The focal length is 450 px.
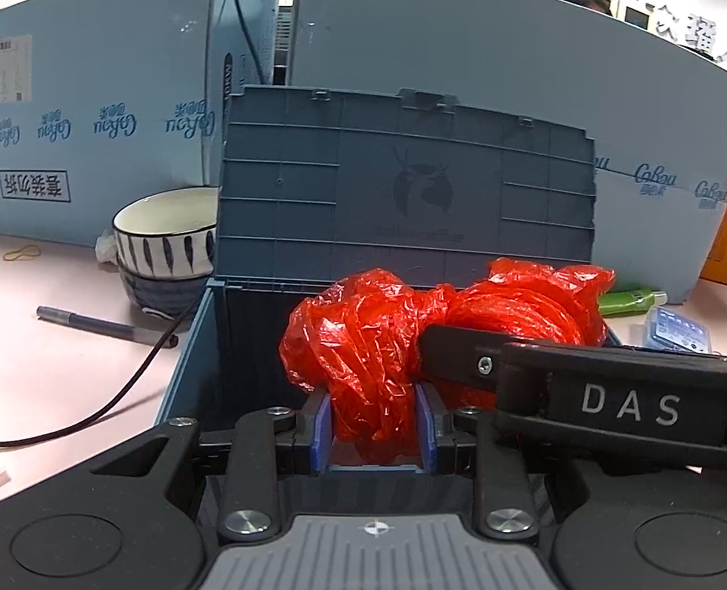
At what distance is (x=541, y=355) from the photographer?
8.3 cm

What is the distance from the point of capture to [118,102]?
13.02 inches

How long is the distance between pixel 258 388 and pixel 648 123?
15.38 inches

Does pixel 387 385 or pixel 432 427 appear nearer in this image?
pixel 432 427

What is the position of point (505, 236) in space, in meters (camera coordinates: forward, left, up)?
(0.225, -0.075, 0.031)

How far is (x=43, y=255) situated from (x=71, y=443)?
0.907ft

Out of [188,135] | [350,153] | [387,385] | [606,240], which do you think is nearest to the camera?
[387,385]

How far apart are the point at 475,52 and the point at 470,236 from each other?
0.599 ft

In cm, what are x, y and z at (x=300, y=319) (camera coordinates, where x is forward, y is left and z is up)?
(15.5, 2.2, -0.9)

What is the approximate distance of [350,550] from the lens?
0.185ft

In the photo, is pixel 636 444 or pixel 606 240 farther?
pixel 606 240

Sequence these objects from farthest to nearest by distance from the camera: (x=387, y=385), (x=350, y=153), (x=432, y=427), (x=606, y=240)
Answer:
(x=606, y=240)
(x=350, y=153)
(x=387, y=385)
(x=432, y=427)

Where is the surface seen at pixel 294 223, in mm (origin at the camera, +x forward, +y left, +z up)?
(215, 34, 35)

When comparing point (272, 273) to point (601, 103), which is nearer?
point (272, 273)

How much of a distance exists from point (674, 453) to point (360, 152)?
0.626ft

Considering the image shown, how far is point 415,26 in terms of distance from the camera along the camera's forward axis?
296 mm

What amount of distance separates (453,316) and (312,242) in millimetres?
96

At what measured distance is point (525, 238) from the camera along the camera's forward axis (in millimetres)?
226

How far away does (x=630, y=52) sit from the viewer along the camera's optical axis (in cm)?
29.2

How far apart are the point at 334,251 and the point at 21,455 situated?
22.8 centimetres

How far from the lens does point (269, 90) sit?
20.5 cm

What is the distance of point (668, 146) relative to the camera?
1.097ft

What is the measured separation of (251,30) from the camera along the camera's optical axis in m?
0.36
